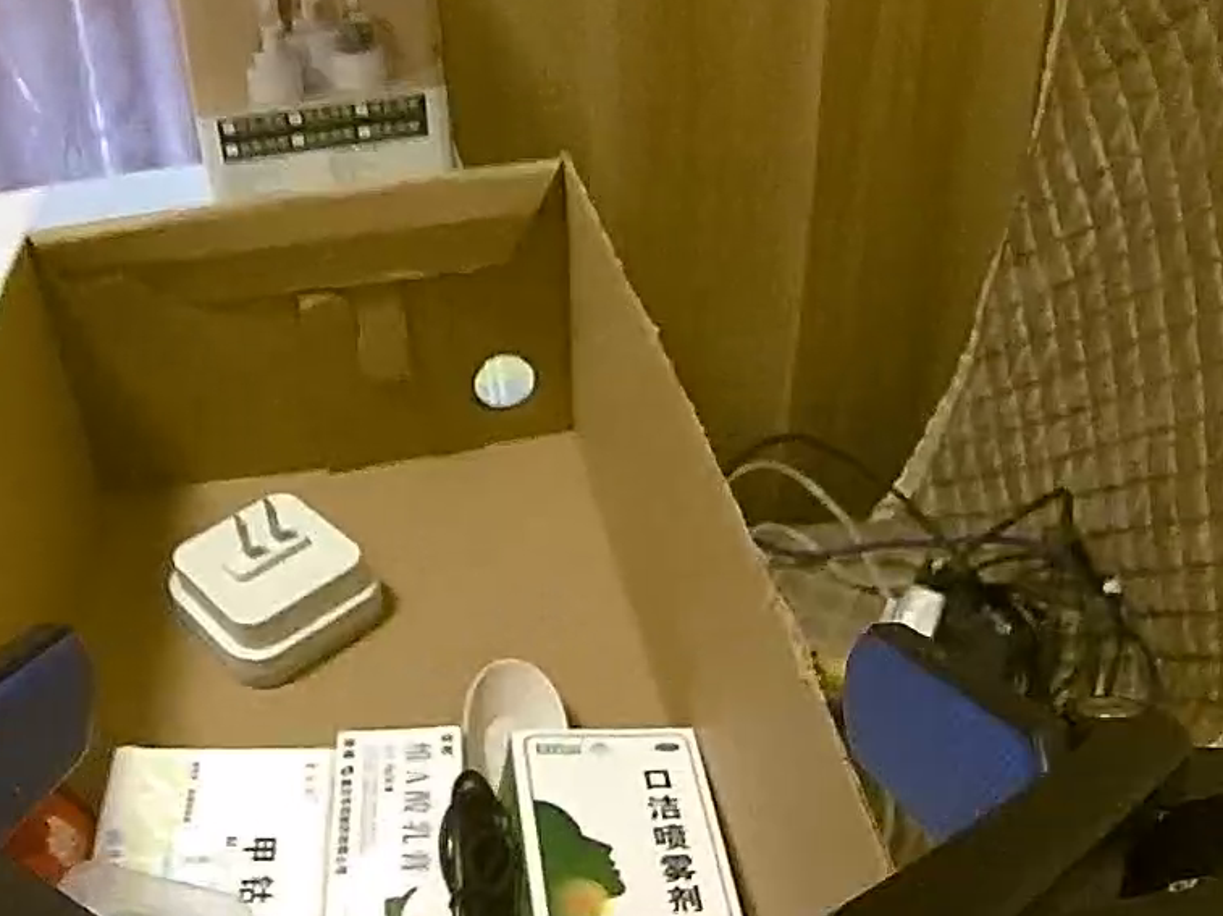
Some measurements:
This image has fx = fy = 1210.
Query: Compared with the spot now at the image centre, does the white plug adapter slip out of the picture later or earlier when the camera turns left?
Result: Later
Query: If I pad the canvas so the white plug adapter ends up centred, which side needs the extra padding, right or left?
Result: Left
